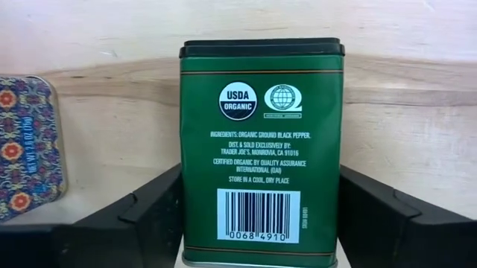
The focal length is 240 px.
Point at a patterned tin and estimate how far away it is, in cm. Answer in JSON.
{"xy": [21, 149], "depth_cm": 10.7}
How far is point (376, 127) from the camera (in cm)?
11.3
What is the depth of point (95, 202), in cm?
13.3
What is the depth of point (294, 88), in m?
0.077
